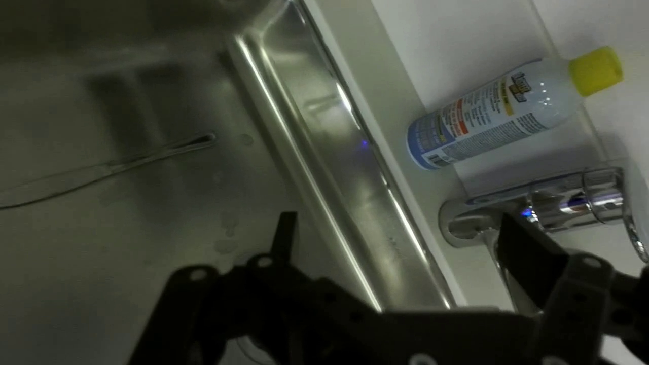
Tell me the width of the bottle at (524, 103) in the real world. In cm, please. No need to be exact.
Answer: Approx. 6 centimetres
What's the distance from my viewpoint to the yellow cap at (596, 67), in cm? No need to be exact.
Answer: Approx. 30 centimetres
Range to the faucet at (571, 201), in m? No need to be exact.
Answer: Approx. 0.33 metres
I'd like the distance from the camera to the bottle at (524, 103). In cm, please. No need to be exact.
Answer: Approx. 33 centimetres
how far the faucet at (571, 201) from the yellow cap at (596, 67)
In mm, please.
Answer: Approx. 113 millimetres
